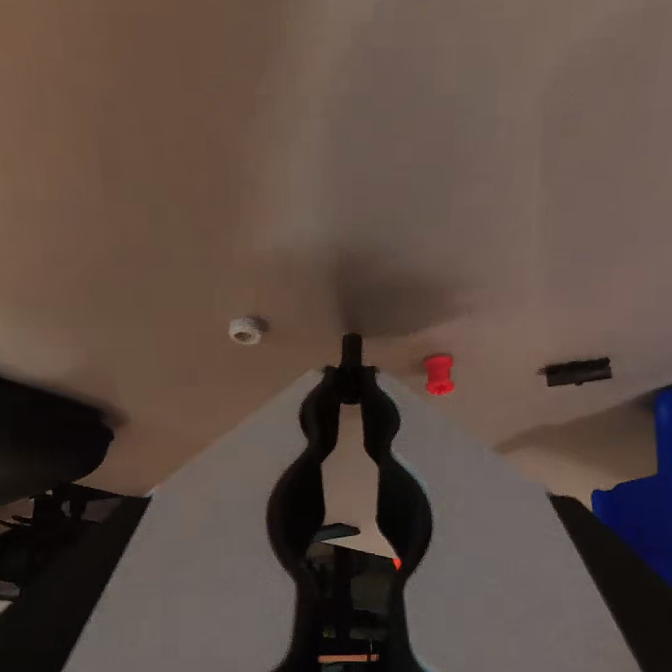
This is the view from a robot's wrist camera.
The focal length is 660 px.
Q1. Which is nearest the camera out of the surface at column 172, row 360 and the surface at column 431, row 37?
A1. surface at column 431, row 37

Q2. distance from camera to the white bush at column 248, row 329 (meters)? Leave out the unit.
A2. 0.153

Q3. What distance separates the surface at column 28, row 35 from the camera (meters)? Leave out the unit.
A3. 0.093

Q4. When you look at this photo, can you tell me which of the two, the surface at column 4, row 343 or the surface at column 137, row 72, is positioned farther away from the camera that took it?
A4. surface at column 4, row 343

